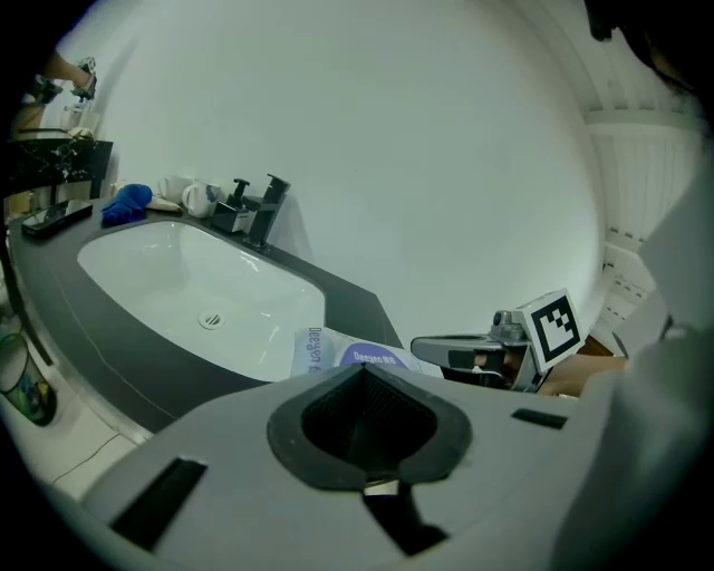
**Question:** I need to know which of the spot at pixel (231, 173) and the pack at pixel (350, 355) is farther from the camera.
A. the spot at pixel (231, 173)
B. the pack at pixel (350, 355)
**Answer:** A

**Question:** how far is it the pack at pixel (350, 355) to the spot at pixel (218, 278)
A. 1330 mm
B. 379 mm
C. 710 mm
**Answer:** B

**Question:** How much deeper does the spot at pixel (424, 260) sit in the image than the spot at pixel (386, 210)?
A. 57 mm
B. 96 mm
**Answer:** B

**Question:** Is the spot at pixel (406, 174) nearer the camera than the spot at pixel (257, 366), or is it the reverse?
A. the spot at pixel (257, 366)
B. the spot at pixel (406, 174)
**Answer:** A

